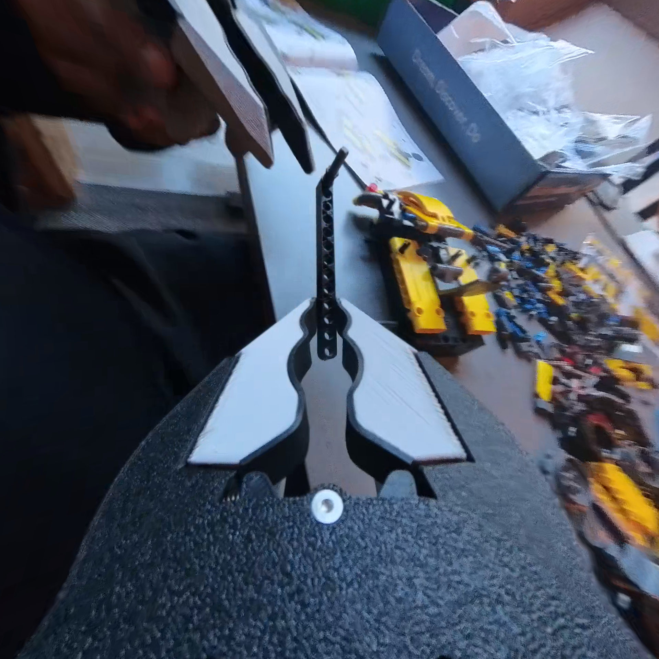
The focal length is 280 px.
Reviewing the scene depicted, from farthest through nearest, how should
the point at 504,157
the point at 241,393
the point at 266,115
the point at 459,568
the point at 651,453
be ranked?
the point at 504,157 > the point at 651,453 > the point at 266,115 > the point at 241,393 > the point at 459,568

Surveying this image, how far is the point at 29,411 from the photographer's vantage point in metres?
0.100

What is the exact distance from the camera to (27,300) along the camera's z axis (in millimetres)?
121

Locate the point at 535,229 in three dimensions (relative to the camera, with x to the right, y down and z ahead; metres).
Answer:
(0.269, -0.131, 0.361)

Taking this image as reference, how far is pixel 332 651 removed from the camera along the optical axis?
37mm

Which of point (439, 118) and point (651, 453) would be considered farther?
point (439, 118)

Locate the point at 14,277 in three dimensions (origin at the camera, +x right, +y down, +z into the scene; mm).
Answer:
(-140, -23, 123)

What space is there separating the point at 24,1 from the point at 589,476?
472mm

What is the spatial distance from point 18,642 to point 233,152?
0.828 ft

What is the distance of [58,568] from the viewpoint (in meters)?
0.100

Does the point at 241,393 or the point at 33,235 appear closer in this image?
the point at 241,393

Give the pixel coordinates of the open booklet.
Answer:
(374, 117)

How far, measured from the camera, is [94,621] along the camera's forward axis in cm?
3.9

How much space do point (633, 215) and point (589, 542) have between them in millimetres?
652

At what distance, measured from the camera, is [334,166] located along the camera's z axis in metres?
0.144

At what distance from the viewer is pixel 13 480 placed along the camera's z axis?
90mm

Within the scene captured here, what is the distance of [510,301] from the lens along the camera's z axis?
0.265 meters

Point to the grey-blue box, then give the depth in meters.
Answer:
(463, 117), 0.325 meters

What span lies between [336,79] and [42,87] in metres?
0.260
